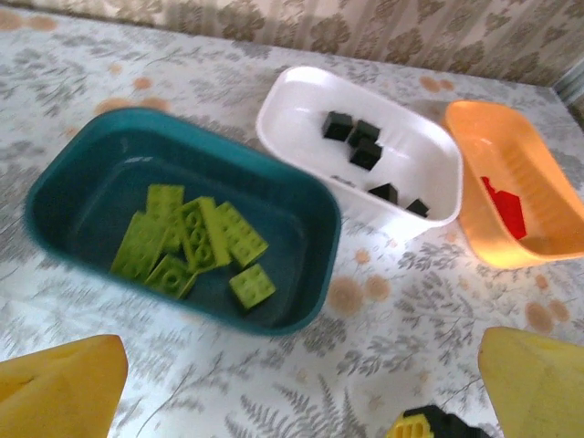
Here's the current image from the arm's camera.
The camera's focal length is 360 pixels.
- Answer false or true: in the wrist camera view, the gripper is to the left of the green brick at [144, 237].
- False
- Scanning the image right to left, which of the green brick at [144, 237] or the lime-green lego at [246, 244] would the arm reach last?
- The green brick
